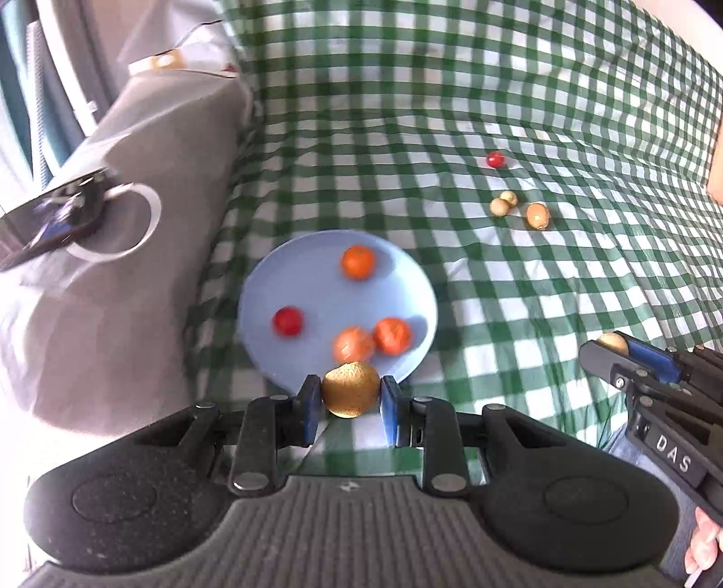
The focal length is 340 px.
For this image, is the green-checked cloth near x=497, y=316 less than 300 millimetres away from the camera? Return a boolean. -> False
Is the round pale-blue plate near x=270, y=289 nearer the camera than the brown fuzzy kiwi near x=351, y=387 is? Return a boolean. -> False
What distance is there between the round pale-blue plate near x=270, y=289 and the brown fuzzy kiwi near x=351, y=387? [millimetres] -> Straight line: 236 millimetres.
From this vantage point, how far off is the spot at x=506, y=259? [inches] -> 16.0 inches, roughly.
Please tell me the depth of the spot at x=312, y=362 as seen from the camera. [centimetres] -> Around 31.6 centimetres.
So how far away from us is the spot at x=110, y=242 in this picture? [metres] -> Its depth is about 0.217 metres.
